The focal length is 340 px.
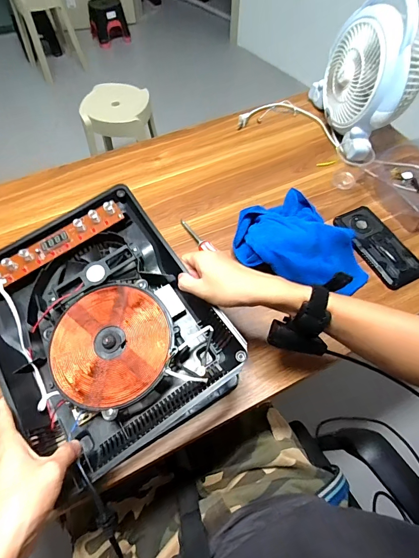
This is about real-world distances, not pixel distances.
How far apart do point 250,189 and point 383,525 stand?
0.555 metres

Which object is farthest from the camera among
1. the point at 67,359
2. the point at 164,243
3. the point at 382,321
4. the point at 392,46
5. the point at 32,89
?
the point at 32,89

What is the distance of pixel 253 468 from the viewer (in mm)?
573

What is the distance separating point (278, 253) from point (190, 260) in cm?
16.4

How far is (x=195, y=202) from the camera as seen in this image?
662 mm

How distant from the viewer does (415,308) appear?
0.557 m

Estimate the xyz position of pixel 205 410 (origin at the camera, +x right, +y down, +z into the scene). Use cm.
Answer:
(-0.5, 18.4, 47.6)

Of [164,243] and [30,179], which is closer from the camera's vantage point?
[164,243]

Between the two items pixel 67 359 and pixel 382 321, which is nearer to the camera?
pixel 382 321

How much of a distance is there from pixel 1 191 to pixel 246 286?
0.626m

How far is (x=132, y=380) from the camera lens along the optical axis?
1.323 feet

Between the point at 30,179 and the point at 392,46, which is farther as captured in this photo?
the point at 30,179

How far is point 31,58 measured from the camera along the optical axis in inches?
87.75

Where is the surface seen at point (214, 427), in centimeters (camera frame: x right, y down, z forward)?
(0.6, 20.5, 46.8)

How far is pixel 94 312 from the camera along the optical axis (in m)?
0.443

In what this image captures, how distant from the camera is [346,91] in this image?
0.696 meters

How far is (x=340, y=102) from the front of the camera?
28.39 inches

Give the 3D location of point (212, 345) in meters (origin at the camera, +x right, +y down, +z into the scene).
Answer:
(0.004, 0.088, 0.446)

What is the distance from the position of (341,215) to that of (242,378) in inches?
14.45

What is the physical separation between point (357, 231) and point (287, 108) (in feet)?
1.328

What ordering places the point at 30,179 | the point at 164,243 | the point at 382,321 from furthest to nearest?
the point at 30,179 > the point at 164,243 > the point at 382,321

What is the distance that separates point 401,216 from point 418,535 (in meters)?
0.528

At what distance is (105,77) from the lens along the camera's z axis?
7.584 ft
